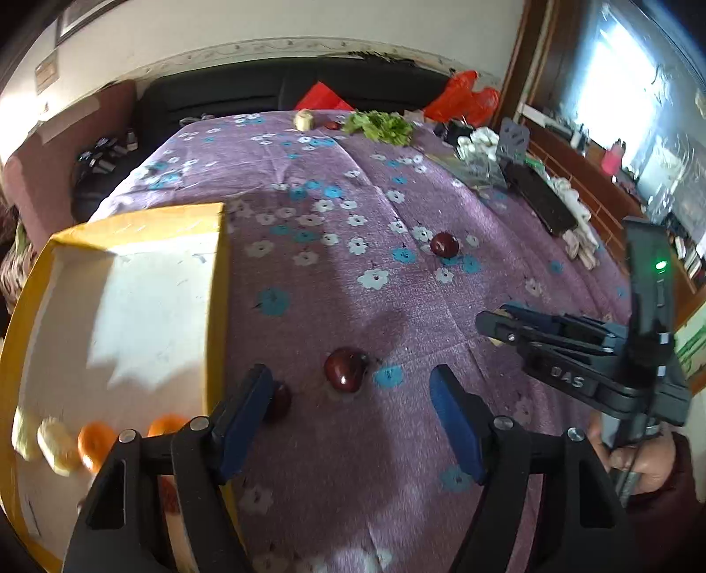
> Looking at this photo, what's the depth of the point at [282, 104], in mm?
1036
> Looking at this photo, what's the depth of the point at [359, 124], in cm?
41.1
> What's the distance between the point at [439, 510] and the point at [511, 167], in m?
0.509
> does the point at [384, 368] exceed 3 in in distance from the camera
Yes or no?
yes
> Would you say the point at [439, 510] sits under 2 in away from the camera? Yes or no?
no
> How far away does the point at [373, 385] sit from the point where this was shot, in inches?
6.8
